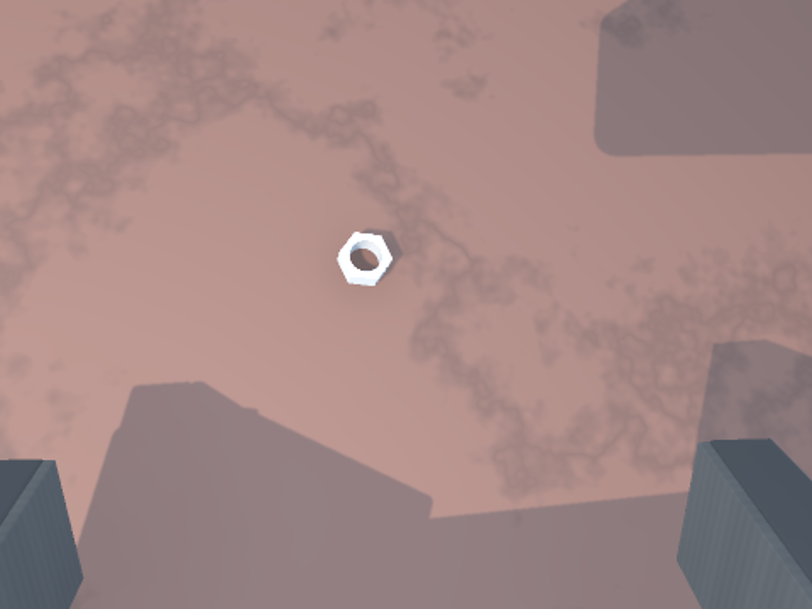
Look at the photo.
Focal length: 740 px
I need to point straight at the spot at column 432, row 210. How much left/right, how much up/down?
(A) 13 mm to the right, 28 mm up
(B) 13 mm to the right, 28 mm down

A

can u tell if the spot at column 630, row 46 is left or right of gripper
(A) left
(B) right

B

What's the approach distance from the fingertips to the nut?
(A) 55 mm
(B) 27 mm

A

is the gripper right of the spot at column 691, row 181
(A) Yes
(B) No

B

How far must the end effector travel sideways and vertically to aim directly at the nut?
(A) 1 mm to the left, 24 mm up
(B) 1 mm to the left, 24 mm down

A

